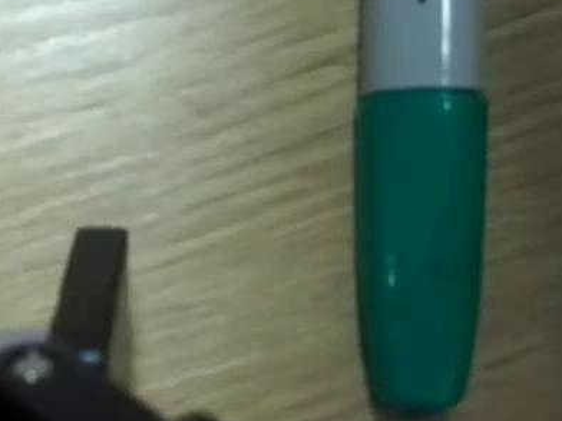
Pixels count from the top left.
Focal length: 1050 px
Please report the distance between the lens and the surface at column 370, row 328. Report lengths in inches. Roughly 7.0 inches.
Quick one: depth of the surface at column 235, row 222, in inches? Roughly 7.2 inches.
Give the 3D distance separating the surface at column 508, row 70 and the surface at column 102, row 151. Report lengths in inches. Roughly 2.9 inches.
